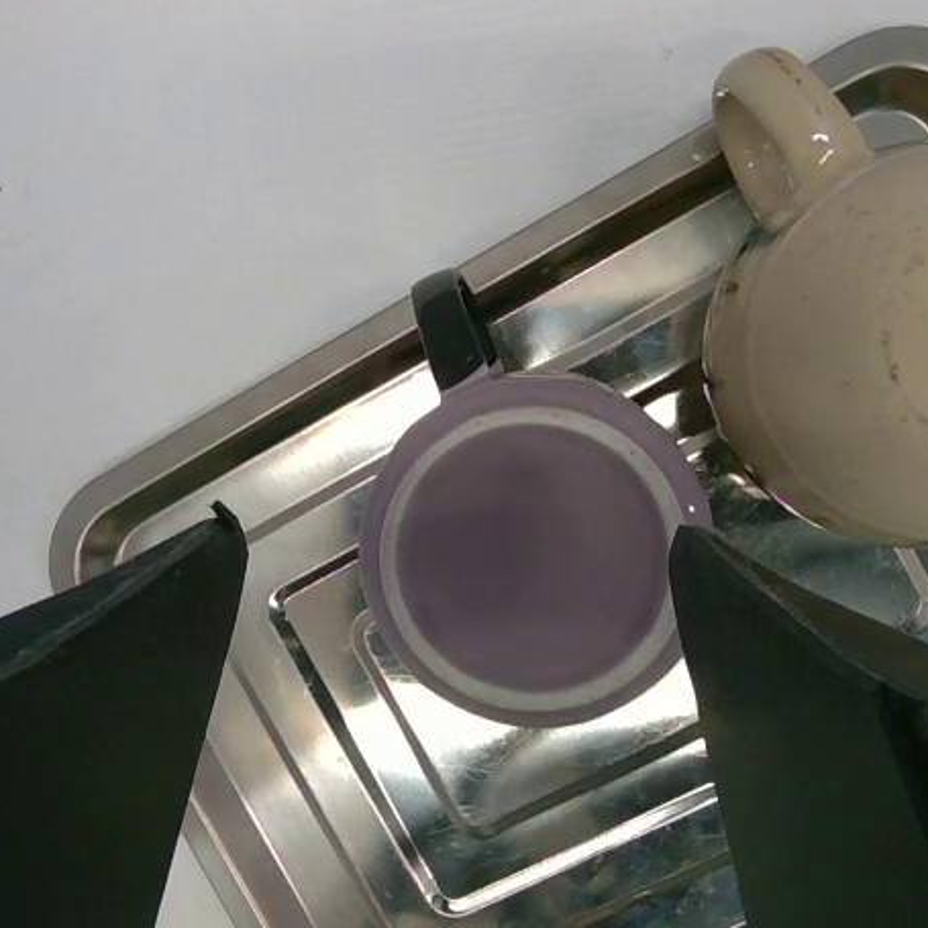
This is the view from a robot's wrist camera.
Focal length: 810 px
Between the upside-down purple mug near (535,545) and the upside-down beige mug near (922,337), the one closer to the gripper's fingertips is the upside-down purple mug.
In this picture, the upside-down purple mug near (535,545) is positioned, with respect to the metal tray near (239,500), to the right.
Pushing the metal tray near (239,500) to the upside-down beige mug near (922,337) moves it, in depth from the camera, closer
Vertical direction in the photo, the metal tray near (239,500) to the upside-down beige mug near (922,337): up.
